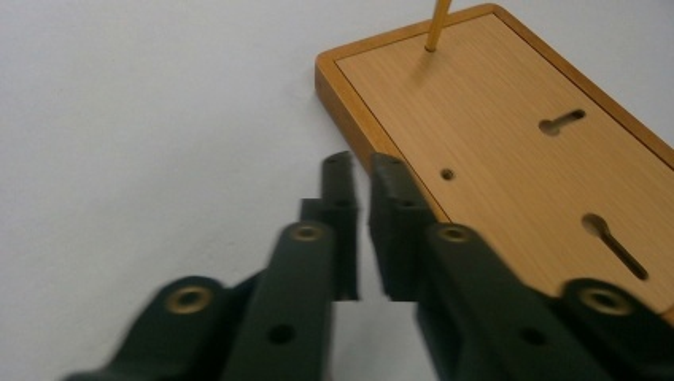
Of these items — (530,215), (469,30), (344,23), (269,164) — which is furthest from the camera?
(344,23)

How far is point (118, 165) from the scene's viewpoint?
153mm

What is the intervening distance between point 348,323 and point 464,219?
57 mm

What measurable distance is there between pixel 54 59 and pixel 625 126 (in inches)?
11.38

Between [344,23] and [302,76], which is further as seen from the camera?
[344,23]

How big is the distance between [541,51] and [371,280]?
0.152 meters

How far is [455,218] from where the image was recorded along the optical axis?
0.407 ft

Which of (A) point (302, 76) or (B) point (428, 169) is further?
(A) point (302, 76)

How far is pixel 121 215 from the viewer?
0.142 metres

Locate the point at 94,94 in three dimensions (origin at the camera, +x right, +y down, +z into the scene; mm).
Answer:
(-123, -49, 173)

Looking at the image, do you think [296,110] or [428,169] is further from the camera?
[296,110]

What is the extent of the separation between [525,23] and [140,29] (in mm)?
242

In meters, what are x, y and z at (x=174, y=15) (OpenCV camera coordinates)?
(-0.100, -0.108, 0.209)

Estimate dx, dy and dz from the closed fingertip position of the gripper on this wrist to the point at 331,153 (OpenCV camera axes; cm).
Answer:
(-0.7, -1.3, 5.8)

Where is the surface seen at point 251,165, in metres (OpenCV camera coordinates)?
(-0.039, -0.011, 0.159)

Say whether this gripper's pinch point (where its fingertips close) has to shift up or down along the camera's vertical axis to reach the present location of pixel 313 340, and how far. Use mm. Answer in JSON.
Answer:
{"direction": "down", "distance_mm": 26}

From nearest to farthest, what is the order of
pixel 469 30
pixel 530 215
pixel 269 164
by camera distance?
pixel 530 215, pixel 269 164, pixel 469 30

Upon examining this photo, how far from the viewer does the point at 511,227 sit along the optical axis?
0.131 meters

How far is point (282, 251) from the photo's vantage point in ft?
0.223

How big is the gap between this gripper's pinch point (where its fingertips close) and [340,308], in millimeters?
54

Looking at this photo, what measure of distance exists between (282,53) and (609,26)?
0.219m

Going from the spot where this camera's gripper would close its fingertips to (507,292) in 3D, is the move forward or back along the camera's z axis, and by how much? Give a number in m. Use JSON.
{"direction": "back", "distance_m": 0.050}

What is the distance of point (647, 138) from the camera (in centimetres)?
15.5

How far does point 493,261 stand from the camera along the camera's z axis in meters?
0.065

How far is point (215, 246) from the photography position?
5.43 inches

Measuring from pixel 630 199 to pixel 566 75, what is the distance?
0.230 feet

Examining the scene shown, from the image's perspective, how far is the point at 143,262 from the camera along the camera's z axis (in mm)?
133
